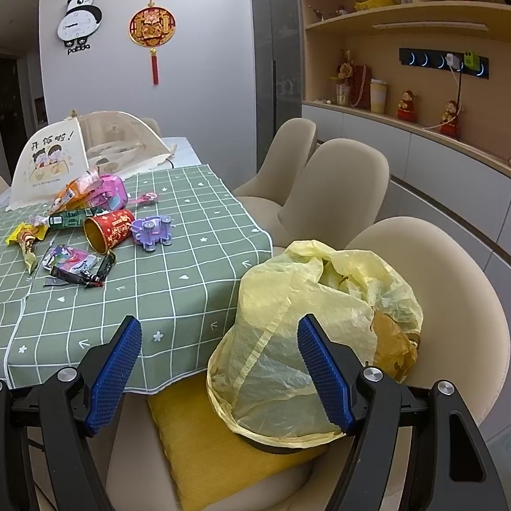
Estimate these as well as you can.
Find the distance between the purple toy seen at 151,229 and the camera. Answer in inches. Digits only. 17.9
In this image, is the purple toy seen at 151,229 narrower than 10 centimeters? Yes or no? yes
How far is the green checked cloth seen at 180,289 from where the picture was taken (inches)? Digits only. 15.2
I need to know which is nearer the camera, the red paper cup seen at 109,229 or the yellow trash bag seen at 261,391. yellow trash bag
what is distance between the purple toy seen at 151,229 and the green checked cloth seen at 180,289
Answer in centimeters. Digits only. 13.0
